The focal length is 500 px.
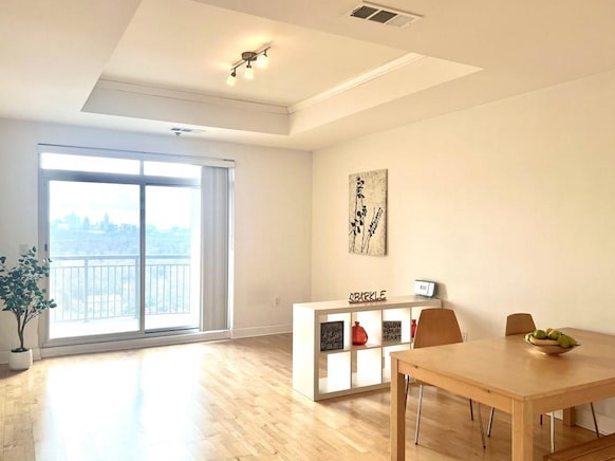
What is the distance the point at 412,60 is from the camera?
4119 millimetres

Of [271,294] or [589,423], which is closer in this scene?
[589,423]

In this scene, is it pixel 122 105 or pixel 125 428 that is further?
pixel 122 105

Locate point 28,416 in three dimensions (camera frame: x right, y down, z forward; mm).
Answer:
(-2099, 1393, 3707)

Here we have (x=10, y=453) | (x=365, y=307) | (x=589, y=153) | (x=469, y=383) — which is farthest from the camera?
(x=365, y=307)

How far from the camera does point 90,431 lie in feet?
11.3

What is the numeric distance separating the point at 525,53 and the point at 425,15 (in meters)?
0.96

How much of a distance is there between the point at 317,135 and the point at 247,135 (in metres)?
0.84

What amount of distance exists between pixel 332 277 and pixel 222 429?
341cm

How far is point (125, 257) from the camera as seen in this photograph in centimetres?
601

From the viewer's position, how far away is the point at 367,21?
8.84ft

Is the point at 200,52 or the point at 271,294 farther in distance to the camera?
the point at 271,294

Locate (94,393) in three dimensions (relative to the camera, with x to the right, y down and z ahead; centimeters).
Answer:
(-183, 140, 424)

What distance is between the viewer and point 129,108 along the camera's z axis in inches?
201

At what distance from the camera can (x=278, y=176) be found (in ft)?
22.6

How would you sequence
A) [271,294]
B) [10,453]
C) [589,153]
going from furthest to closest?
[271,294] → [589,153] → [10,453]

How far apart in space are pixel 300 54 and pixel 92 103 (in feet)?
7.32

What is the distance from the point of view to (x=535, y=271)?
4.02 meters

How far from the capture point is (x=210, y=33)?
3.72m

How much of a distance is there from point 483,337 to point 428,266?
922 mm

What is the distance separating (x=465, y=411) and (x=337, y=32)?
2959 mm

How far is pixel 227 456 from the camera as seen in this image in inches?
121

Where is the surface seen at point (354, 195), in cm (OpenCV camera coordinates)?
(58, -44, 617)
